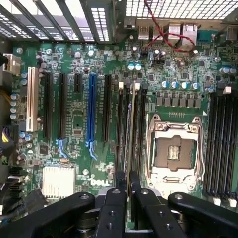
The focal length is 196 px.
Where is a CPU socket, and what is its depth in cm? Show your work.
Pixel: (173, 151)
Opposite edges: (147, 155), (202, 157)
Span in pixels = sqrt((202 - 147)^2 + (157 - 155)^2) = 55 px
True span ≈ 7.5 cm
Distance from the camera = focal length * true span / span in pixels = 196 * 7.5 / 55 = 26.7 cm
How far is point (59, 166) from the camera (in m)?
0.27
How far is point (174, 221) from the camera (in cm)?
7.9
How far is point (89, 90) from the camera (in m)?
0.26
